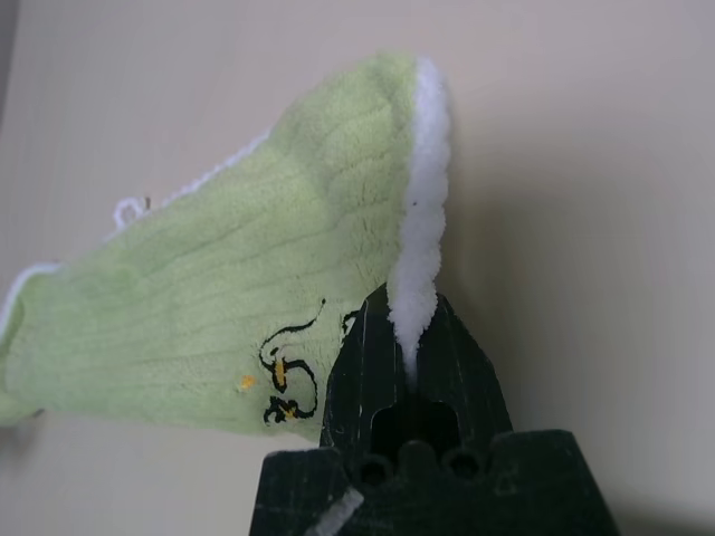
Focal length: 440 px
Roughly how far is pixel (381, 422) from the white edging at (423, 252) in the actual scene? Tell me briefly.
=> ~0.045 meters
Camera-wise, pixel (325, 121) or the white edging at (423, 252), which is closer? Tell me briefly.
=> The white edging at (423, 252) is nearer.
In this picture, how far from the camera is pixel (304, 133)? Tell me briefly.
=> 0.158 meters, roughly.
